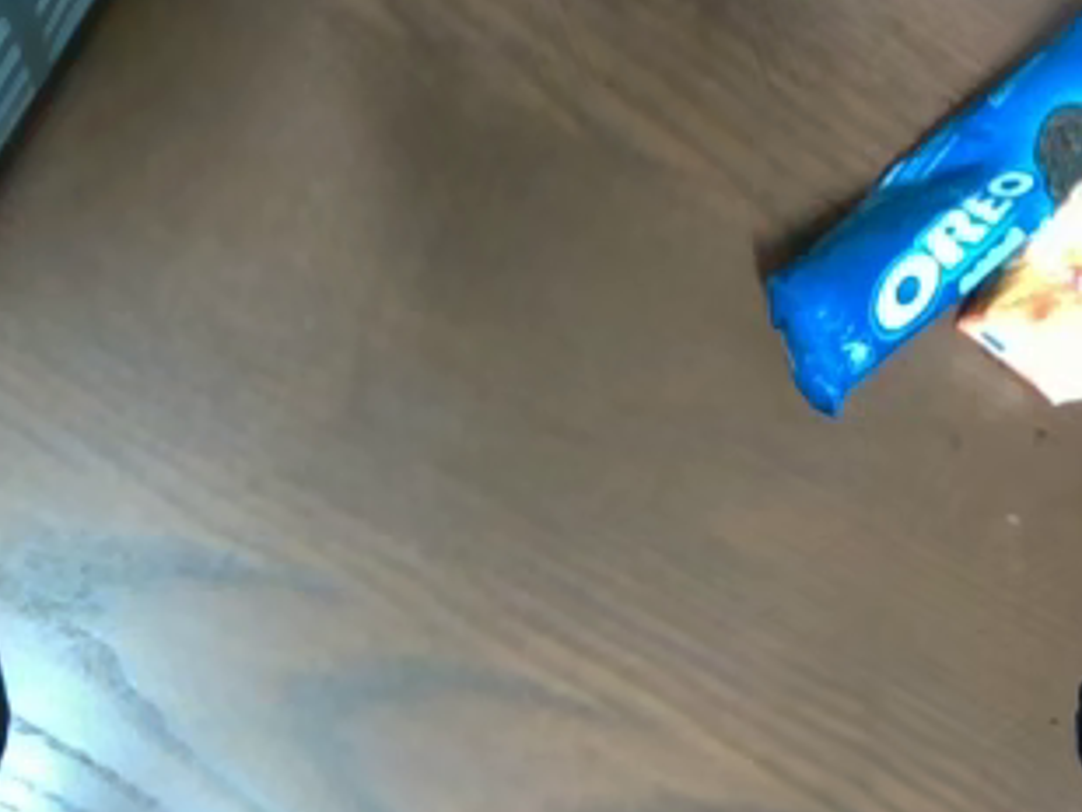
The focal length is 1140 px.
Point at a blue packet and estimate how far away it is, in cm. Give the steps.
Pixel: (968, 194)
Opposite edges: (914, 152), (1007, 257)
Span in the image = √((1007 − 914)² + (257 − 152)²) = 140 px
Real span ≈ 5.3 cm
Distance = focal length × real span / span in the image = 1140 × 5.3 / 140 = 43.2 cm
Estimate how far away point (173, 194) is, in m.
0.382
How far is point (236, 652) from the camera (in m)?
0.369
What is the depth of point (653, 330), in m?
0.416
